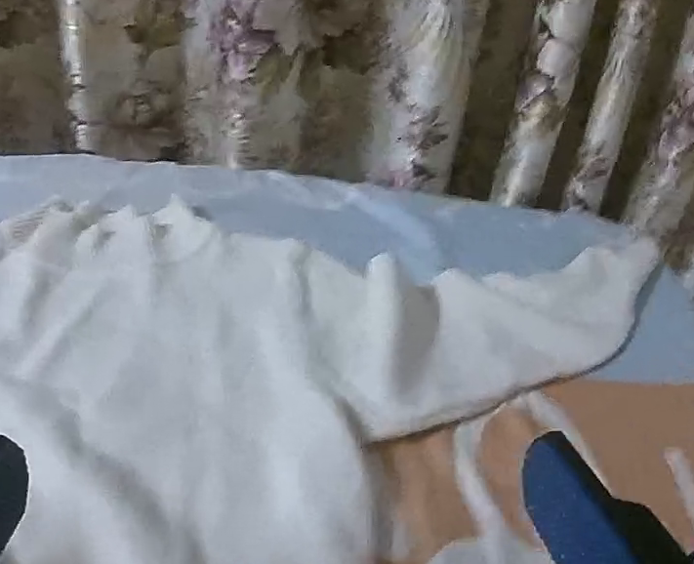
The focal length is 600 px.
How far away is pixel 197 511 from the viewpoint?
28.9 cm

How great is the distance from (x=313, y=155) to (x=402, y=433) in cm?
51.2

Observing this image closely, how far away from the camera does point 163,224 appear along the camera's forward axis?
480 mm

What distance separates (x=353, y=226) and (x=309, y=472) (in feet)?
0.855

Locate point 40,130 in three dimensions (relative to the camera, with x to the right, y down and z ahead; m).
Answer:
(-0.452, -0.228, 0.796)

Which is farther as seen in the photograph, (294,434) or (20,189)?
(20,189)

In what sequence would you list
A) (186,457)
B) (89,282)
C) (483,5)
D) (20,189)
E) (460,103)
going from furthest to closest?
(460,103) > (483,5) > (20,189) > (89,282) > (186,457)

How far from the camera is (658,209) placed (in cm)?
69.8

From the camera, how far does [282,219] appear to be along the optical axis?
1.718ft

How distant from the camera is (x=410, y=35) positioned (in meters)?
0.638

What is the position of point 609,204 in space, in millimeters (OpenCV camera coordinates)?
(353, -100, 748)

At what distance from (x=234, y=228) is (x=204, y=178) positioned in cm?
9.0

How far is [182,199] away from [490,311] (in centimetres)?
28.5

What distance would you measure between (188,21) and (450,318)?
531 mm

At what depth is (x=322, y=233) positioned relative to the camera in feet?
1.685

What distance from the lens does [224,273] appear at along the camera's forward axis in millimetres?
442

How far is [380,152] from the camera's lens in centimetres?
74.8

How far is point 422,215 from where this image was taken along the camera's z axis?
0.550 metres

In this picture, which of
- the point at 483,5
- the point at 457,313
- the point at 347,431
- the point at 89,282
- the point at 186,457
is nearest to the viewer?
the point at 186,457

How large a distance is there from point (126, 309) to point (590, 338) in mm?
350

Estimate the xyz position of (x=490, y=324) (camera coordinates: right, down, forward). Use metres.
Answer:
(0.109, 0.032, 0.450)

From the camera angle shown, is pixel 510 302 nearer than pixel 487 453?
No

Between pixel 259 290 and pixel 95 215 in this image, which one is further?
pixel 95 215
